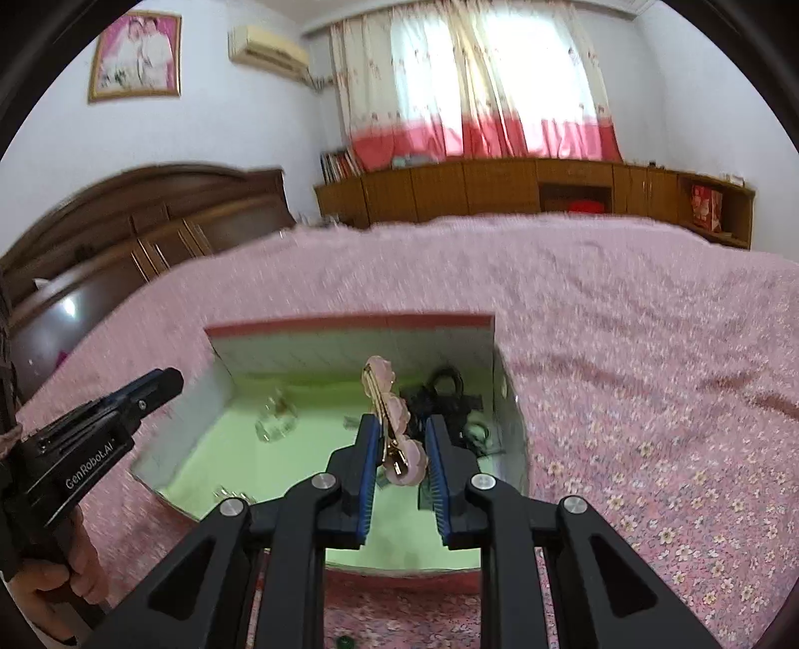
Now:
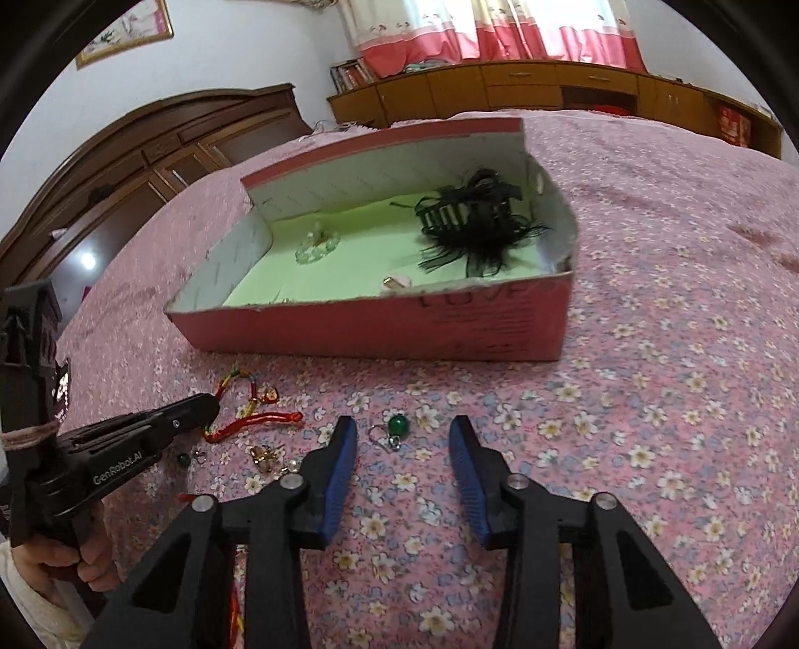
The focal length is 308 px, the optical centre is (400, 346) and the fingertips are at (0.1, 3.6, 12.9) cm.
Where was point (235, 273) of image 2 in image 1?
[199, 426]
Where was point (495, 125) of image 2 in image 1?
[464, 320]
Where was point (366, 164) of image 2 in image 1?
[327, 342]
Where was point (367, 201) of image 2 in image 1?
[326, 379]
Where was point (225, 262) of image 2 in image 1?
[189, 417]
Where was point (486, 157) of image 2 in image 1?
[450, 353]
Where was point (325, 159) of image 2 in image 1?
[287, 330]
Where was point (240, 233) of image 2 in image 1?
[203, 387]
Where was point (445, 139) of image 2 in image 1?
[408, 331]
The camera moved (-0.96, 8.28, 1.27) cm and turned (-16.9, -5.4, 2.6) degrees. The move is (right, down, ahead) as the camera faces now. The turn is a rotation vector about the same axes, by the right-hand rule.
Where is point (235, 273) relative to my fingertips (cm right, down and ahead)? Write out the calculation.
Same point in image 1: (199, 426)
Lens distortion: too large to triangulate
Depth by eye: about 26.5 cm
Right of the camera: about -16.2 cm
Down from the camera: about -7.2 cm
From the fingertips = (right, down, depth) - fingertips = (-16.2, -7.2, 26.5) - (0.1, 3.6, 12.9) = (-16.3, -10.8, 13.6) cm
Between the fingers? no
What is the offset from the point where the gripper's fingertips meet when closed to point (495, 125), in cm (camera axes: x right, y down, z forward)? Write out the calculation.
Same point in image 1: (464, 320)
Lens distortion: too large to triangulate
Depth by eye: about 17.2 cm
Right of the camera: about 6.9 cm
Down from the camera: about -16.1 cm
From the fingertips = (right, down, depth) - fingertips = (6.9, -16.1, 17.2) - (0.1, 3.6, 12.9) = (6.8, -19.7, 4.3) cm
Between the fingers? no
